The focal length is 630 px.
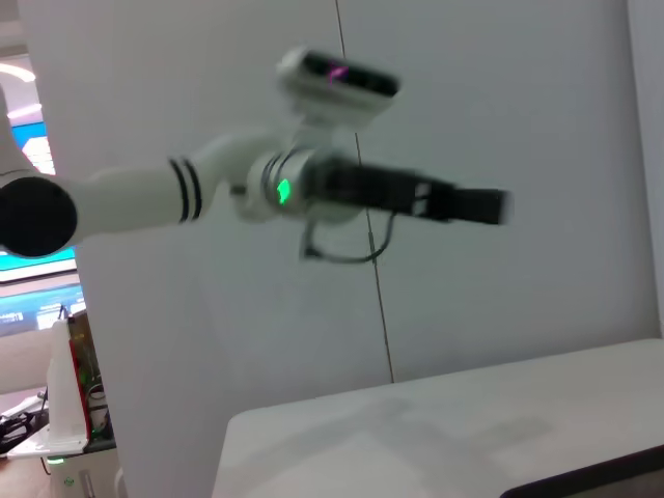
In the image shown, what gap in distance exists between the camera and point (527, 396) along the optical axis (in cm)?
72.1

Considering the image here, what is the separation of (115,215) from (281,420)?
14.42 inches

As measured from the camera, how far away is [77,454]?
2097 mm

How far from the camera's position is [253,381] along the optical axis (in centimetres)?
84.7

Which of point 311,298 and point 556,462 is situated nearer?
point 556,462

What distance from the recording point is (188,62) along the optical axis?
2.541ft

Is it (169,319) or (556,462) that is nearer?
(556,462)

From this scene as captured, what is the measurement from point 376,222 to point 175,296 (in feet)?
0.917

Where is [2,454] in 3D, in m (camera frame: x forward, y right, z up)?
(2.457, -1.305, -0.792)

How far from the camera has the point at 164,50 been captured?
2.531 feet

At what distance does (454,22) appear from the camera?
2.572 ft

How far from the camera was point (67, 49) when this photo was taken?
0.768 meters

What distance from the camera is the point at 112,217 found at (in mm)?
489

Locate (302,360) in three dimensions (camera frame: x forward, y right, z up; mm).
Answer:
(845, -49, -148)

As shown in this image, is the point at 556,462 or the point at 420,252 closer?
the point at 556,462

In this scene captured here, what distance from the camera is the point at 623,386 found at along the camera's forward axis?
2.336 ft

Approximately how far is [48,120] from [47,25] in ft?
0.372

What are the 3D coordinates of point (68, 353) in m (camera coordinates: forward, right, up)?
(2.239, -0.953, -0.362)

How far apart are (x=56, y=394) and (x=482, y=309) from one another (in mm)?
1876

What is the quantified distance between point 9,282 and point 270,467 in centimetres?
408.1

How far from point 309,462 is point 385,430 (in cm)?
9.6
